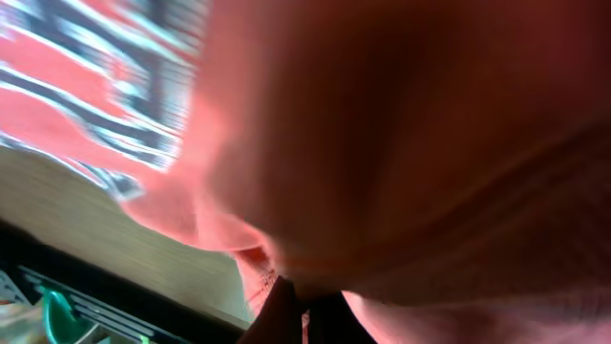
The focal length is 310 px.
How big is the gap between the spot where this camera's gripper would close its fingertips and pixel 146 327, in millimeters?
225

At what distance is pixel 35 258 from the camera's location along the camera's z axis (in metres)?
0.263

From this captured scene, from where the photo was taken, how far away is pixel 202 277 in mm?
198

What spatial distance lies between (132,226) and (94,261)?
8.6 cm

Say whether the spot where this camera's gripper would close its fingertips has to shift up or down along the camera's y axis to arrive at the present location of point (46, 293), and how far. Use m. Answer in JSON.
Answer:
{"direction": "down", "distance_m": 0.075}

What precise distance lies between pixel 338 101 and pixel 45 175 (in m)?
0.195

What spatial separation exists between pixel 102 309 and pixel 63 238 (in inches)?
2.81

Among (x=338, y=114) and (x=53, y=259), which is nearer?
(x=338, y=114)

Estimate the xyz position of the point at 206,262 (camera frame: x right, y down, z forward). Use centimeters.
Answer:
(-5.8, 5.5, 18.6)

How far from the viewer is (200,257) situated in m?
0.185

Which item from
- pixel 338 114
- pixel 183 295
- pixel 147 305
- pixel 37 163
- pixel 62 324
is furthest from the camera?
pixel 62 324

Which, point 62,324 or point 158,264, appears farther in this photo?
point 62,324

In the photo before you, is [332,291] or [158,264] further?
[158,264]

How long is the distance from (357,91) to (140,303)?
9.95 inches

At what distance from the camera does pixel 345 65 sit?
0.290 ft

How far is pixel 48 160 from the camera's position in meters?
0.177

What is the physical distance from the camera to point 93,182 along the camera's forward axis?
17.2 centimetres

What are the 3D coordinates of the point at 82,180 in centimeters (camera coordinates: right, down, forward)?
(-12.6, 0.5, 17.6)

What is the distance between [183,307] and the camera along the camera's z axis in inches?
9.29

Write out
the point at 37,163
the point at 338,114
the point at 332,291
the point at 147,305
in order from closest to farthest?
the point at 332,291 < the point at 338,114 < the point at 37,163 < the point at 147,305

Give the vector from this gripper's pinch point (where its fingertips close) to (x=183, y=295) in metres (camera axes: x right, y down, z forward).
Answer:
(-0.086, 0.056, 0.129)

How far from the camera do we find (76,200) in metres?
0.193

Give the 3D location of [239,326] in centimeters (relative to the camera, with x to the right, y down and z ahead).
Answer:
(-4.6, 11.4, 22.5)

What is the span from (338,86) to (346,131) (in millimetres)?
15

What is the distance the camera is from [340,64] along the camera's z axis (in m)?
0.088

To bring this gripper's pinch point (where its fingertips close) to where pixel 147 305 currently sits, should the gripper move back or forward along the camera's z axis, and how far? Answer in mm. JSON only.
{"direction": "forward", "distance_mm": 153}

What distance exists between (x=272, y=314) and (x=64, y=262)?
281 mm
